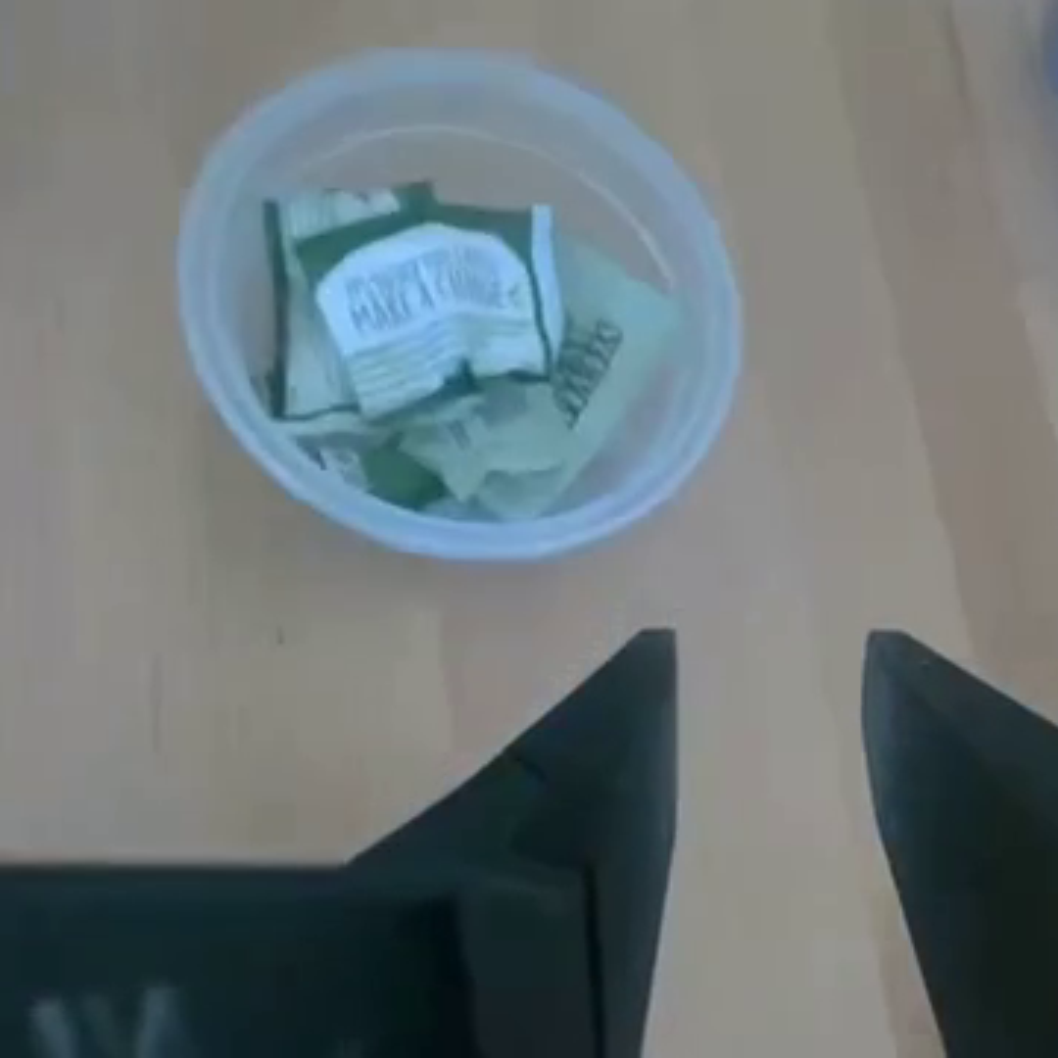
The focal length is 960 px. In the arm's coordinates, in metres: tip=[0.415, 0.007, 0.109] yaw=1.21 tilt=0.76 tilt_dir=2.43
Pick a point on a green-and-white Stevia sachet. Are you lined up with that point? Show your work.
Green-and-white Stevia sachet: pixel (433, 274)
Spot straight below the gripper: (558, 777)
Error right in the image: about -0.039 m
Error up in the image: about 0.090 m
Image right, in the arm's axes = (cos(yaw), sin(yaw)) = (cos(1.21), sin(1.21)) = (0.353, 0.936)
Image up, in the arm's axes = (-sin(yaw), cos(yaw)) = (-0.936, 0.353)
Move = error right * image right + error up * image up = -0.039 * (0.353, 0.936) + 0.090 * (-0.936, 0.353) = (-0.098, -0.005) m
Target = tip + move = (0.415, 0.007) + (-0.098, -0.005) = (0.317, 0.002) m
Length of the move = sqrt((-0.098)^2 + (-0.005)^2) = 0.098 m
Lined up (within 0.02 m)? 0.098 >= 0.02, so no
